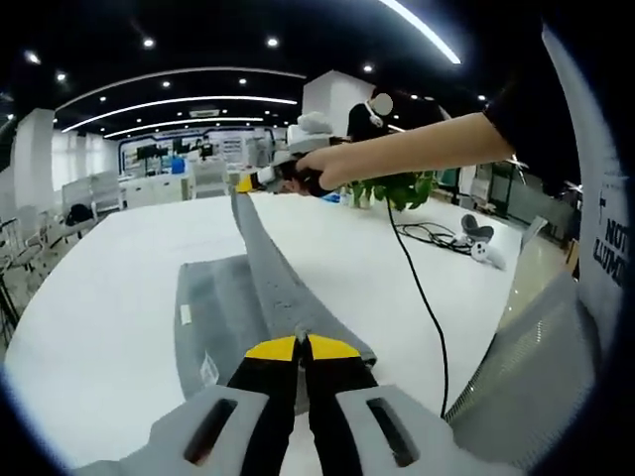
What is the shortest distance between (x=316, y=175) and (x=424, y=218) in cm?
79.6

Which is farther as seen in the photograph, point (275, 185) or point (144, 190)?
point (144, 190)

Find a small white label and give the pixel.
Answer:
(186, 314)

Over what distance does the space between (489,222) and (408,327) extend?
1357 millimetres

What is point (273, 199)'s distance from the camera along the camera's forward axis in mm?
1020

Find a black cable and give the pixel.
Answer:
(419, 288)

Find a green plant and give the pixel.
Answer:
[402, 188]

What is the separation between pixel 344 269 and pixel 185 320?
1.053 feet

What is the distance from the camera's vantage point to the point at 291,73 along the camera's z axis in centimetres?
317.2

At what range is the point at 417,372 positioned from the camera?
0.662 ft

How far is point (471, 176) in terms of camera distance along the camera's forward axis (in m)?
4.283

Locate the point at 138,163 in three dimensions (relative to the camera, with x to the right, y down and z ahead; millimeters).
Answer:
(-4616, -2100, 3927)

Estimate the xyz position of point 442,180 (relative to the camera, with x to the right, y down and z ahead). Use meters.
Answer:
(1.163, -0.537, 1.551)

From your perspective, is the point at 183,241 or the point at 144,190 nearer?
the point at 183,241

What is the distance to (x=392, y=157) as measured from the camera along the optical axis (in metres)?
0.233

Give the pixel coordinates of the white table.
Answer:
(99, 288)

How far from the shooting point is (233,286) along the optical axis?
0.354 m

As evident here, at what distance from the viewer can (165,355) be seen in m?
0.190

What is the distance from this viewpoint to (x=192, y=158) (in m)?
2.810

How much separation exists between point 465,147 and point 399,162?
9.0cm

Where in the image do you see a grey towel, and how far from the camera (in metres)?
(213, 307), 0.294 metres

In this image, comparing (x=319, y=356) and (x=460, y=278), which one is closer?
(x=319, y=356)
